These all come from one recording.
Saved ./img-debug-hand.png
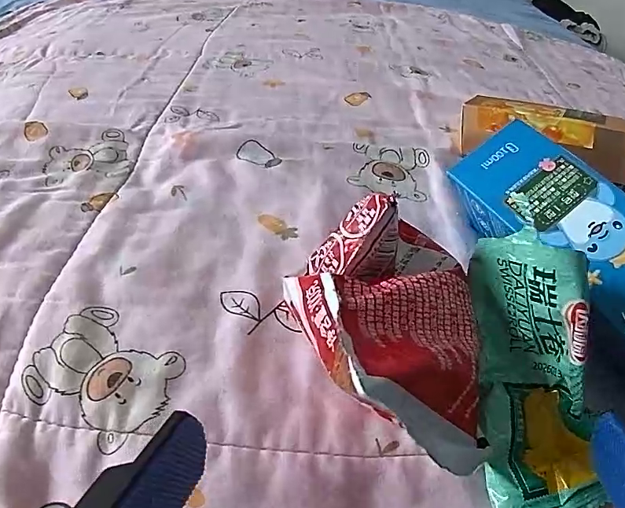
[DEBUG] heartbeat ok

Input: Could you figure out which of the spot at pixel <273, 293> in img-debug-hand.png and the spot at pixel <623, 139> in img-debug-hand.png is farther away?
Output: spot at pixel <623, 139> in img-debug-hand.png
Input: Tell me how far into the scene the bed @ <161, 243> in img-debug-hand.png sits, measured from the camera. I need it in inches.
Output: 8.1
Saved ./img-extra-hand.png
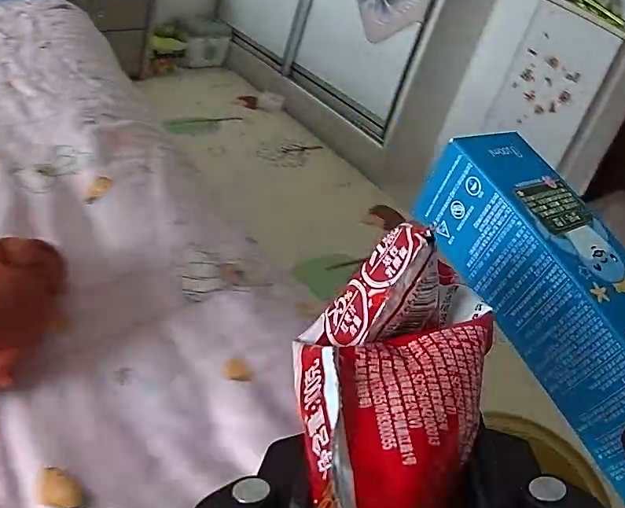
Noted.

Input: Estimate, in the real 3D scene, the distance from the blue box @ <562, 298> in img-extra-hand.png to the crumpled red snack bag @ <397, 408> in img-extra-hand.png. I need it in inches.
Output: 4.1
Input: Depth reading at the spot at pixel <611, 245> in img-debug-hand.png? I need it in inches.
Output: 6.0
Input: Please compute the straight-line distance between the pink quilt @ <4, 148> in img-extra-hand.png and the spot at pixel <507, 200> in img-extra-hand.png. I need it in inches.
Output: 13.3
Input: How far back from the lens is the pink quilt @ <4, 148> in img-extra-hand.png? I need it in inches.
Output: 11.9
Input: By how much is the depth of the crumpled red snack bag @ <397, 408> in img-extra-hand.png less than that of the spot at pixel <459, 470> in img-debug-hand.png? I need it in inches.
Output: 1.4
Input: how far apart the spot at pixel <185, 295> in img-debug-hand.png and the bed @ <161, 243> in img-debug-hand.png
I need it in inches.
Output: 1.4
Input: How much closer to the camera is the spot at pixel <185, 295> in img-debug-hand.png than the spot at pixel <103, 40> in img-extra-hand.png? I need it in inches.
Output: 15.7
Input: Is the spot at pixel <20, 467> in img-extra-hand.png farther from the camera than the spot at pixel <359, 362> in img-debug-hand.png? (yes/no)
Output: yes
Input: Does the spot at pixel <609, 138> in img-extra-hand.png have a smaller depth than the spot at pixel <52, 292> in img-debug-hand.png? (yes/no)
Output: no
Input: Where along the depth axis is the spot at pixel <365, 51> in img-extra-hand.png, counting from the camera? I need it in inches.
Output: 56.6
